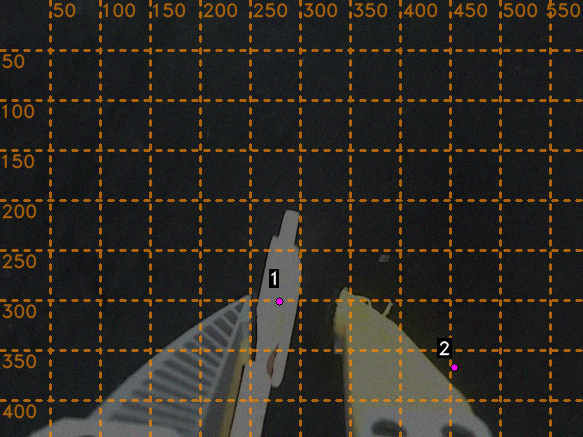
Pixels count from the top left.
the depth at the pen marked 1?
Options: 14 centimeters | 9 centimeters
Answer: 14 centimeters
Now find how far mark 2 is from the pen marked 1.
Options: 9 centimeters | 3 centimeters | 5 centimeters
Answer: 9 centimeters
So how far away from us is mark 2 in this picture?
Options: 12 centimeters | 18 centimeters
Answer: 18 centimeters
